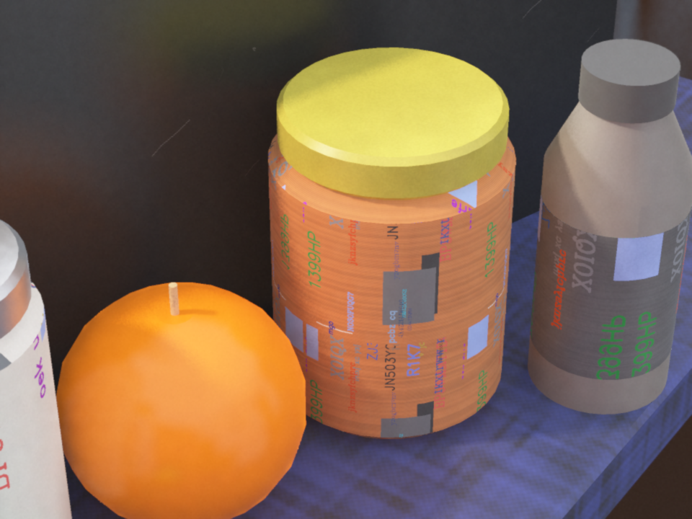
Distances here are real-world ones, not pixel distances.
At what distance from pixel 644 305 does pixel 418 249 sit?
0.084m

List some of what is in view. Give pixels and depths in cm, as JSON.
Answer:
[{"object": "jar", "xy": [392, 238], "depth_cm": 49.6}]

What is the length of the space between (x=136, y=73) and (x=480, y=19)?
0.464 feet

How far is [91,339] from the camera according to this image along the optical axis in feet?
1.610

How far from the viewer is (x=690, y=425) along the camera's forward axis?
4.921 ft

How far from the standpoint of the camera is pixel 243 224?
1.849 feet

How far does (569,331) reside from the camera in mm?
546

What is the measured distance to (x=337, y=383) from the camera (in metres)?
0.534

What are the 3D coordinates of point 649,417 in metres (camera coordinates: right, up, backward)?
(0.103, -0.053, -0.562)

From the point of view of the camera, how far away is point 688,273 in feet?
2.055

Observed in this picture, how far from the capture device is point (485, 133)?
49.7cm

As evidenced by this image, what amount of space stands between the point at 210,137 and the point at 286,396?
9.5 centimetres

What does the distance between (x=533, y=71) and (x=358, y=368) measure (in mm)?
154

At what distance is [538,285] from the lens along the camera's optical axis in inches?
21.76

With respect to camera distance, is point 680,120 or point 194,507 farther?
point 680,120

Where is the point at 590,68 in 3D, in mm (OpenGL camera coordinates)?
(74, 58, -507)

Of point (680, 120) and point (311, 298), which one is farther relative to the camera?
point (680, 120)

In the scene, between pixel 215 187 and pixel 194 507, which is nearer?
pixel 194 507
